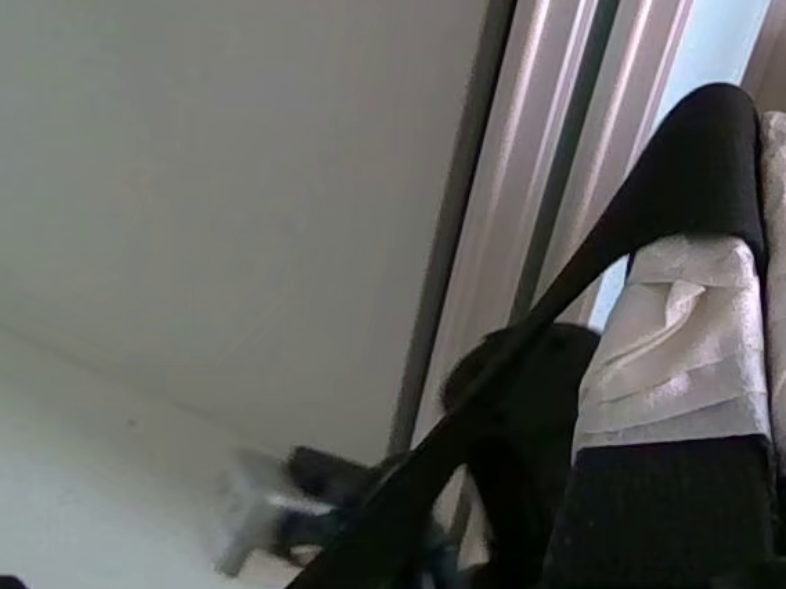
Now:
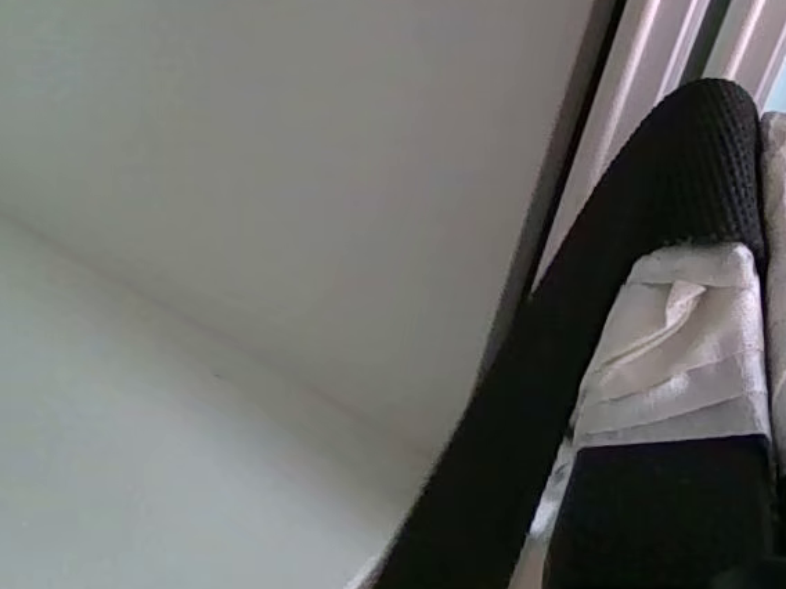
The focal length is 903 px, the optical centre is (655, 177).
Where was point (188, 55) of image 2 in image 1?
[75, 100]
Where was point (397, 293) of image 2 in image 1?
[311, 325]
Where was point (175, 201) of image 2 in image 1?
[72, 249]
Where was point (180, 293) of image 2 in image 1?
[86, 343]
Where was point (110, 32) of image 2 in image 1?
out of view
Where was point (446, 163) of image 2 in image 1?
[349, 192]
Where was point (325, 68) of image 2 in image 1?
[219, 104]
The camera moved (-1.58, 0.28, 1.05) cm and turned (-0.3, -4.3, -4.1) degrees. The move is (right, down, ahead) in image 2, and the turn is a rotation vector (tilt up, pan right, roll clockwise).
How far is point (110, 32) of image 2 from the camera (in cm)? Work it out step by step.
Match in image 1: out of view, so can't triangulate
Depth ~ 56.1 cm
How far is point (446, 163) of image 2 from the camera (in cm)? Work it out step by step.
Match in image 1: (349, 192)
Lens distortion: small
Without the rotation = (349, 192) rotated by (0.3, 4.3, 4.1) degrees = (423, 168)
Parallax in x = 423 - 446 = -23 px
Pixels from centre = 423 - 655 = -232 px
Depth = (focal length * move right - pixels from centre * move ahead) / parallax = (903 * (-1.58) - (-232) * 1.05) / (-23) = (-1426.74 - (-243.6)) / (-23) = -1183.14 / (-23) = 51.4 cm
